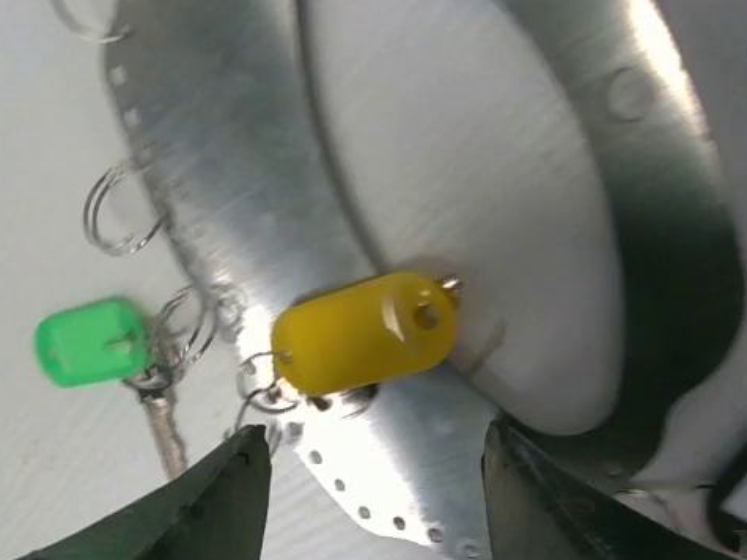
Cutting the photo along a vertical line between the yellow key at (367, 332) and the green key at (91, 343), which half, left or right, would the yellow key at (367, 332) end up in?
1: right
2: left
1
If the arm must approach the green key at (91, 343) from the side without crossing over the yellow key at (367, 332) in the image, should it come from the left or right?
1: right
2: left
2
